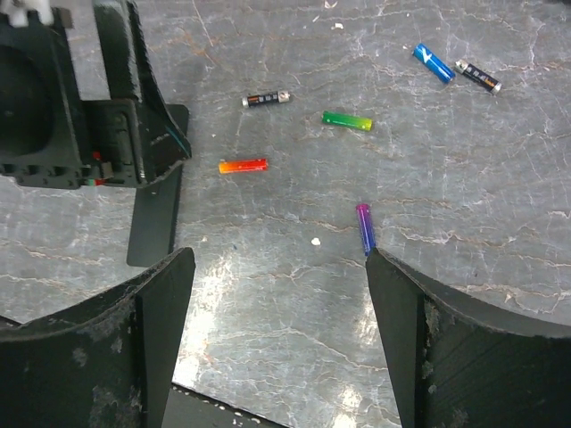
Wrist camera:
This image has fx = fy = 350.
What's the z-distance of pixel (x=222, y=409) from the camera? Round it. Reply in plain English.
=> In camera coordinates, pixel (x=222, y=409) has a depth of 29 cm.
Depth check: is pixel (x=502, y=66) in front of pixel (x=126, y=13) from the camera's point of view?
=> No.
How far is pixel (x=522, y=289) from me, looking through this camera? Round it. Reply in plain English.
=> The distance from the camera to pixel (x=522, y=289) is 27 cm.
